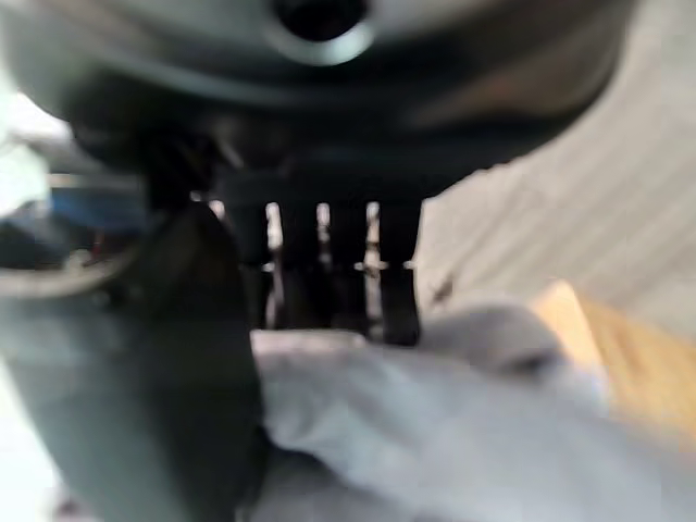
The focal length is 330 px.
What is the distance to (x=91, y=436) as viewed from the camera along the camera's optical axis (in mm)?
62

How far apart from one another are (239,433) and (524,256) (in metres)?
1.051

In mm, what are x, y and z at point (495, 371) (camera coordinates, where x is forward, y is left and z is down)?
(119, -53, 36)

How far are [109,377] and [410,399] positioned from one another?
0.226 ft

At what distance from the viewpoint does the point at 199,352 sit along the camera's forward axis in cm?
6.9

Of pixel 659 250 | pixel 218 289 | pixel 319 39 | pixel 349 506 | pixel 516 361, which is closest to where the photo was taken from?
pixel 319 39

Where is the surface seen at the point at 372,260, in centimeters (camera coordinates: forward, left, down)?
(12.0, -0.9, -0.4)

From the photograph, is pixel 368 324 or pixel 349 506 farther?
pixel 368 324

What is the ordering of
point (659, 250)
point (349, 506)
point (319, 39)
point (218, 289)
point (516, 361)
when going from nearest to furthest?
point (319, 39) < point (218, 289) < point (349, 506) < point (516, 361) < point (659, 250)

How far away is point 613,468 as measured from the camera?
0.286 feet

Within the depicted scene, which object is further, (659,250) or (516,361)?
(659,250)

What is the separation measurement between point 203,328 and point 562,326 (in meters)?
0.486

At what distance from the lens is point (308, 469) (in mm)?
92

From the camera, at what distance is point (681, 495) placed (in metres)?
0.081

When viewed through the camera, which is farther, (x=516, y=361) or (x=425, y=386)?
(x=516, y=361)

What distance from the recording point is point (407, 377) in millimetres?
90

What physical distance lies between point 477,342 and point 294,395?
0.076 metres

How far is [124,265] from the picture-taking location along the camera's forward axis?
5.6cm

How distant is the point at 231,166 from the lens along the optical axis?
66 millimetres

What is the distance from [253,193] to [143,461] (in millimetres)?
63

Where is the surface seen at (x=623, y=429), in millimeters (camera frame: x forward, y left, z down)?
(93, -78, 45)

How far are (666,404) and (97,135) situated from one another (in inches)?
22.34

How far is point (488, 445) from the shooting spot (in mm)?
93
